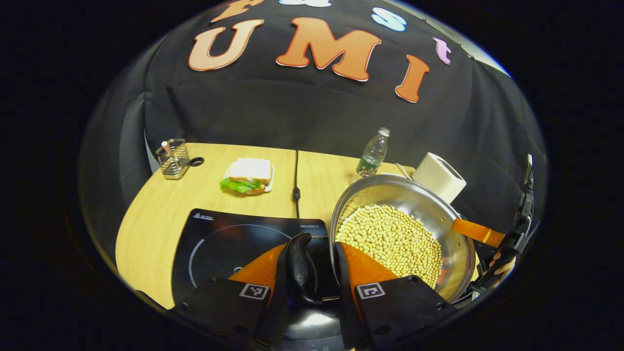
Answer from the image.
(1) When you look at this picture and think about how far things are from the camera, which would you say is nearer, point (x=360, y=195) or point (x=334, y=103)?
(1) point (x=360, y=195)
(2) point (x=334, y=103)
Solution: 1
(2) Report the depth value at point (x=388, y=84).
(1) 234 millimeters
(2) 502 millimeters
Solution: 2
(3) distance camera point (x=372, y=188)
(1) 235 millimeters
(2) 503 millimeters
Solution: 1
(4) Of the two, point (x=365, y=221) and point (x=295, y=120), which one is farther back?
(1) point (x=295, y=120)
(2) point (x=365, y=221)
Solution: 1
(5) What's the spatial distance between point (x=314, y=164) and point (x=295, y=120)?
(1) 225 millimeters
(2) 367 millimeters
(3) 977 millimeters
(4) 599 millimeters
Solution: 1
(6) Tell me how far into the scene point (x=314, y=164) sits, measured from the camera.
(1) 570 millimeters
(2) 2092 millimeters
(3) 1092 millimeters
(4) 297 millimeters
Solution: 1
